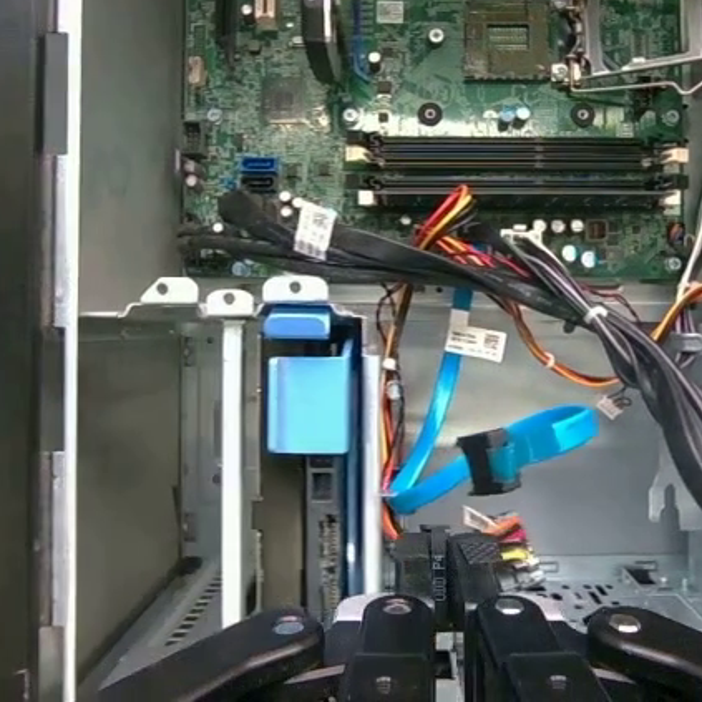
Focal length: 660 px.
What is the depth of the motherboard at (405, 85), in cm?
31.9
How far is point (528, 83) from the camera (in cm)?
32.1
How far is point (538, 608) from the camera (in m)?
0.113
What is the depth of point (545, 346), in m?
0.330
